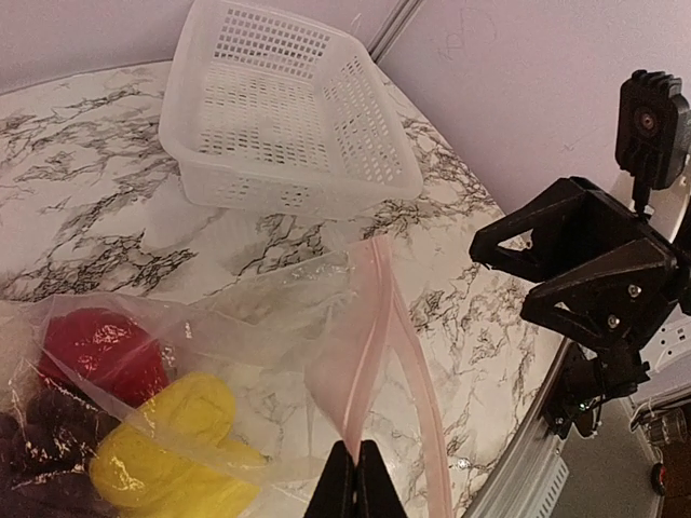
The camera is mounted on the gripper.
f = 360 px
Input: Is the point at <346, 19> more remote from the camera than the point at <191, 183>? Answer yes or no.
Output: Yes
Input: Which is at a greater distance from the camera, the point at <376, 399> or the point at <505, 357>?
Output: The point at <505, 357>
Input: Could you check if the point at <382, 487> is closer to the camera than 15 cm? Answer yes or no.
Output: Yes
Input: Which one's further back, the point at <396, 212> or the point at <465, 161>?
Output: The point at <465, 161>
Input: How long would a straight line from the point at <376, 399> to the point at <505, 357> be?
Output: ~22.7 cm
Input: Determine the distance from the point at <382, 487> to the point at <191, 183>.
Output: ~30.8 cm
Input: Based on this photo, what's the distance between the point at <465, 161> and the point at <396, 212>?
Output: ~32.4 cm
